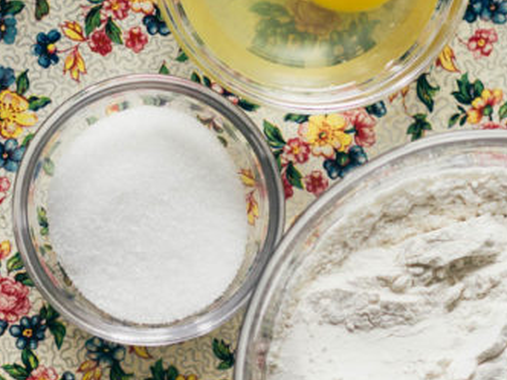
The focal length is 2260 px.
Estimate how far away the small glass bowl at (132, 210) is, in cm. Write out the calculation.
Opposite edges: (11, 210), (285, 210)
Real span ≈ 8.4 cm
Apparent span = 285 − 11 = 274 px
Depth = focal length × real span / apparent span = 2260 × 8.4 / 274 = 69.3 cm
